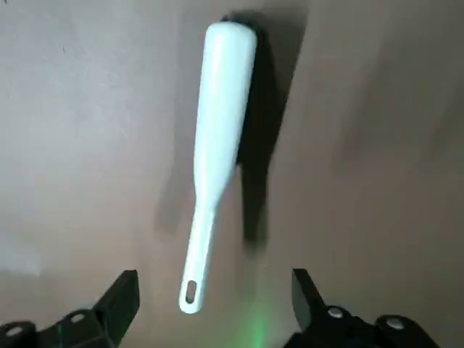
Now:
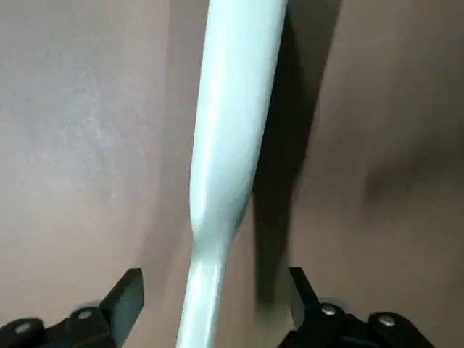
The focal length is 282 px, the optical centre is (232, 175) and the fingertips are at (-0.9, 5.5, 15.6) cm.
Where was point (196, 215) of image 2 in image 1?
[198, 185]
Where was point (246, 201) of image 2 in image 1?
[230, 178]
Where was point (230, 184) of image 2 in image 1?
[218, 173]
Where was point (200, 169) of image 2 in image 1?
[199, 159]
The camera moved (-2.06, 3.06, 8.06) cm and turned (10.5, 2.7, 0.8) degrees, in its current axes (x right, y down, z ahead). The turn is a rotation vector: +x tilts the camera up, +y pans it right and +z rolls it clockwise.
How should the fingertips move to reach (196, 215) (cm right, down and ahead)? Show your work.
In image 1: (198, 185)
Lens distortion: small
Corrected for the turn = (198, 185) rotated by (-10.5, -2.7, -0.8) degrees = (184, 239)
Shift in y = 239 - 215 = 24 px
Pixels from centre = 239 - 175 = 64 px
Depth = (focal length * move down - pixels from centre * move ahead) / shift = (282 * 3.06 - 64 * 8.06) / 24 = (862.92 - 515.84) / 24 = 347.08 / 24 = 14.5 cm
Right of the camera = (x - centre x) * depth / focal length = (196 - 232) * 14.5 / 282 = -1.9 cm
Down from the camera = (y - centre y) * depth / focal length = (215 - 175) * 14.5 / 282 = 2.1 cm
Offset = (right, down, depth) - fingertips = (-1.9, 2.1, 14.5) - (-0.9, 5.5, 15.6) = (-1.0, -3.4, -1.1) cm
Would the fingertips close on that exact spot? no
